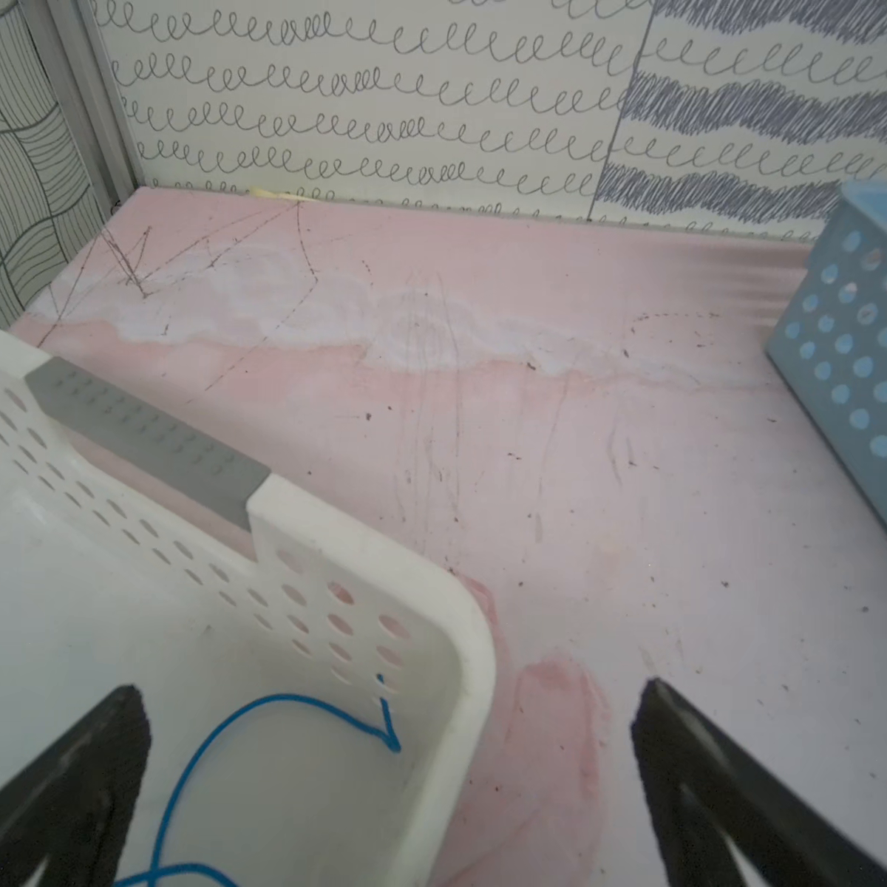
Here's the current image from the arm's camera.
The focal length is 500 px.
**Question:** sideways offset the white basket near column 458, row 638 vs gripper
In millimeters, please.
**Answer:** Right: 14 millimeters

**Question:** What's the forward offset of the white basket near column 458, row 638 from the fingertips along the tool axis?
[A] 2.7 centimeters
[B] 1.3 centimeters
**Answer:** B

